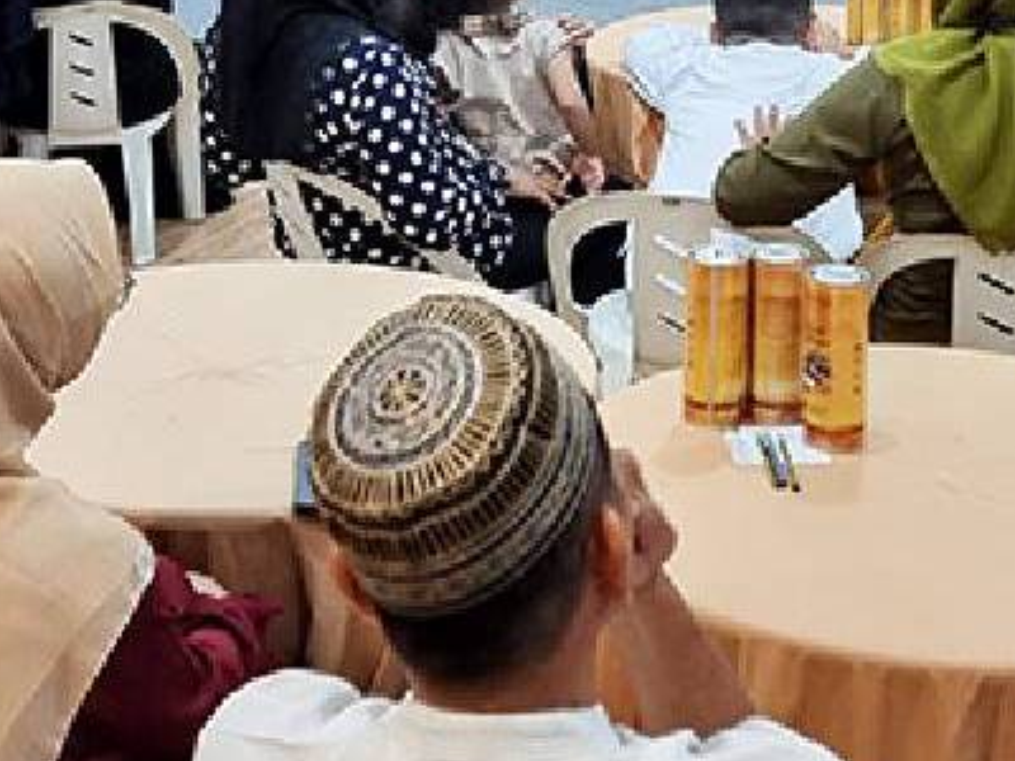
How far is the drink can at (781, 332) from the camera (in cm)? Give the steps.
Opposite edges: (782, 239), (780, 425)
Real size: about 19.7 cm
Size in pixels = sqrt((782 - 780)^2 + (425 - 239)^2) = 186 px
Focal length: about 2450 px
Distance = focal length * real size / size in pixels = 2450 * 19.7 / 186 = 259.5 cm
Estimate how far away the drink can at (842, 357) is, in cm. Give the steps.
Opposite edges: (839, 265), (831, 451)
Real size: about 19.4 cm
Size in pixels = sqrt((839 - 831)^2 + (451 - 265)^2) = 186 px
Distance = focal length * real size / size in pixels = 2450 * 19.4 / 186 = 255.5 cm
